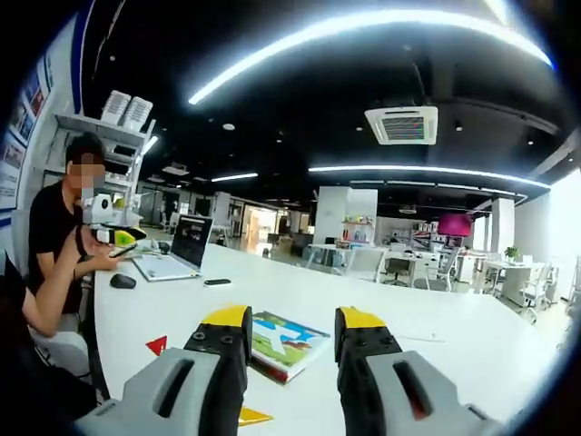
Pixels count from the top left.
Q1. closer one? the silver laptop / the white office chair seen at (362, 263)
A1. The silver laptop.

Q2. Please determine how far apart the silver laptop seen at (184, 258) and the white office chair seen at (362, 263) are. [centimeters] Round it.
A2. About 186 centimetres.

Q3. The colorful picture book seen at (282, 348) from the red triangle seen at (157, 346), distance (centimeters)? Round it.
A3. About 25 centimetres.

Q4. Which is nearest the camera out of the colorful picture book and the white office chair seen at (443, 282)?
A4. The colorful picture book.

